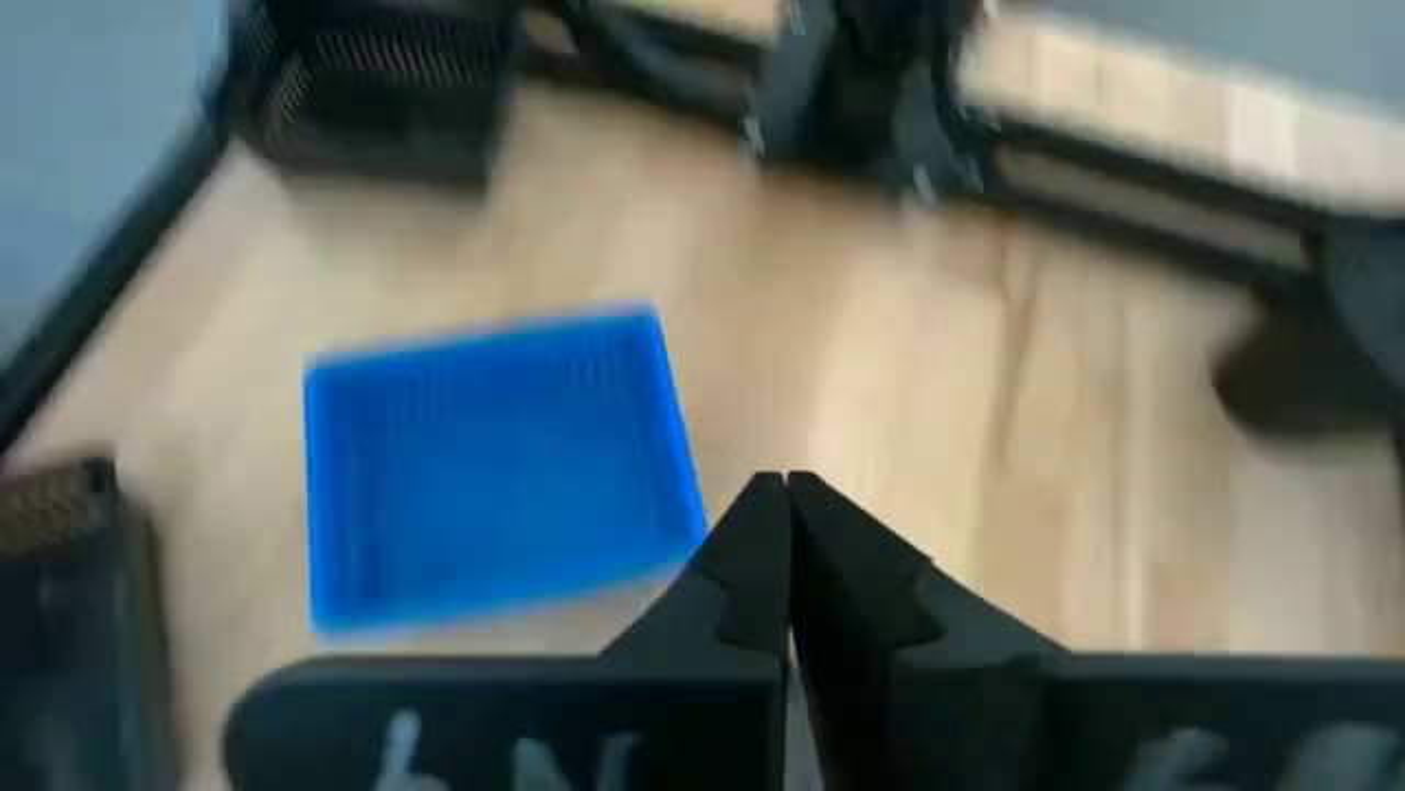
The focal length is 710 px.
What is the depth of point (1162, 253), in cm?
45.2
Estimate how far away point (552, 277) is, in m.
0.401
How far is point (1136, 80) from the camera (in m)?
0.520
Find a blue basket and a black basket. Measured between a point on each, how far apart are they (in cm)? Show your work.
Blue basket: pixel (506, 484), depth ≈ 34.9 cm
Black basket: pixel (374, 97), depth ≈ 42.9 cm
Difference in the image plane ≈ 24.7 cm
Depth difference = 42.9 - 34.9 = 8.0 cm
Total distance = √(difference in the image plane² + depth difference²) = √(24.7² + 8.0²) = 26.0 cm
